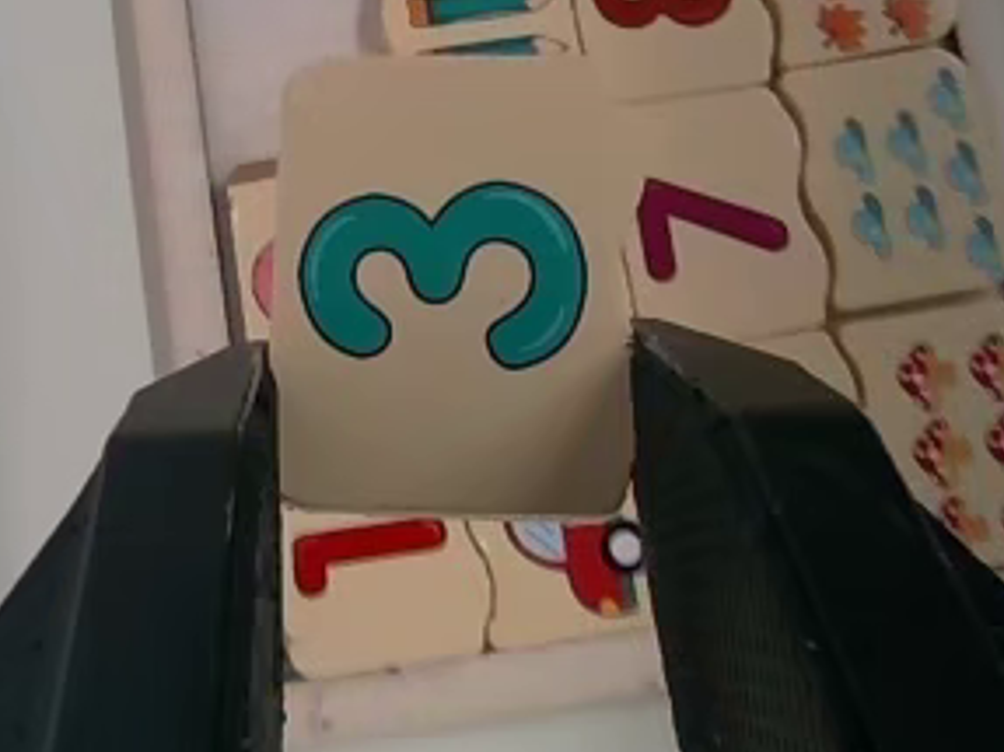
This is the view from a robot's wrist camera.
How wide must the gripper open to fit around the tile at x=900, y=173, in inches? 1 in
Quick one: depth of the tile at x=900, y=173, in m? 0.20 m
